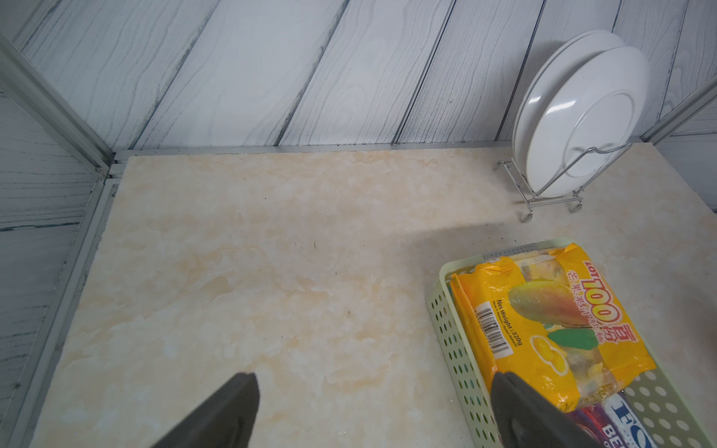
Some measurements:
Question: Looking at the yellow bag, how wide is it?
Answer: 16 cm

